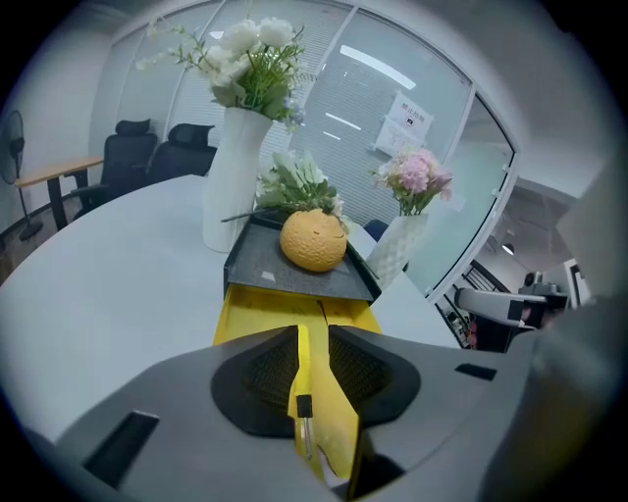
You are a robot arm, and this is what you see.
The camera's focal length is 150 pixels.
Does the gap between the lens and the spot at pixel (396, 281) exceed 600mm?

No

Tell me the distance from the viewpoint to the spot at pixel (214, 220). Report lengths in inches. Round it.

The depth is 9in.

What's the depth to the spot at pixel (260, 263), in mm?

179mm.

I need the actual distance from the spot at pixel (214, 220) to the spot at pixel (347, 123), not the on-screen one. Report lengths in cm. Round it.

Roughly 102cm.

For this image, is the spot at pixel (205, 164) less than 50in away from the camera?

Yes

